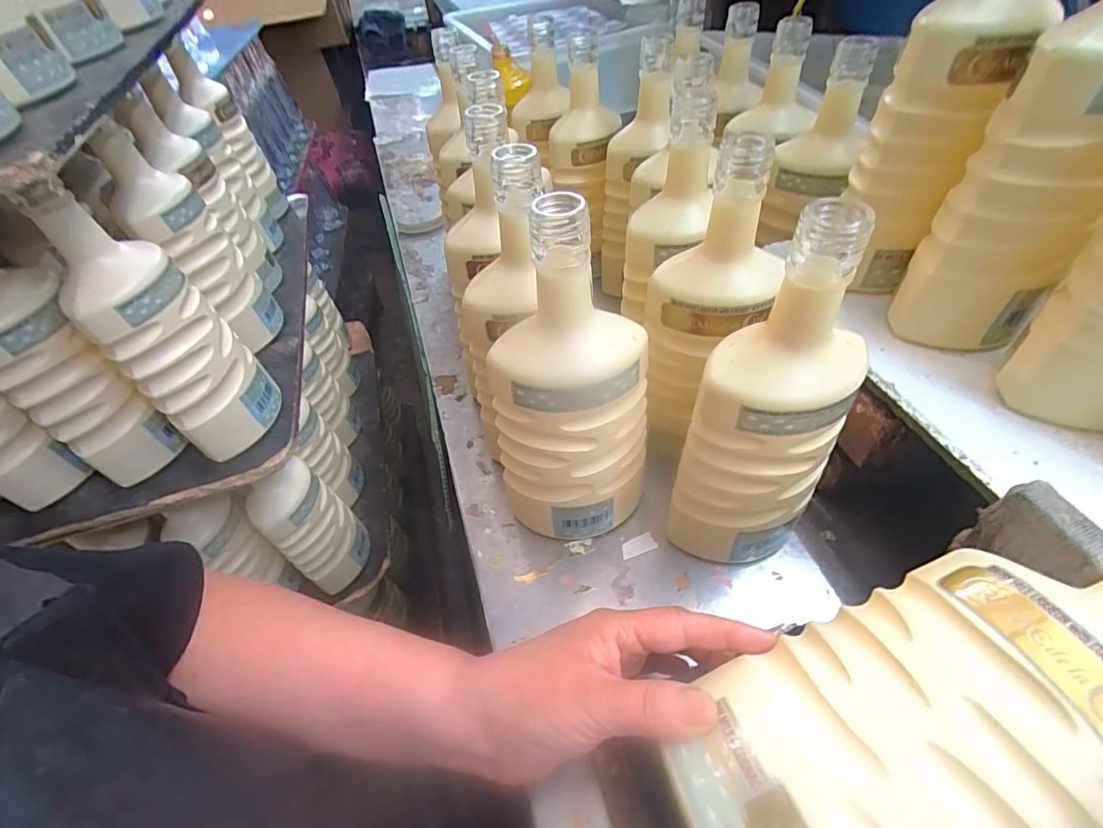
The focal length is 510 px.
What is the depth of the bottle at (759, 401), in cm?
30.2
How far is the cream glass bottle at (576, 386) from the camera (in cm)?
34.5
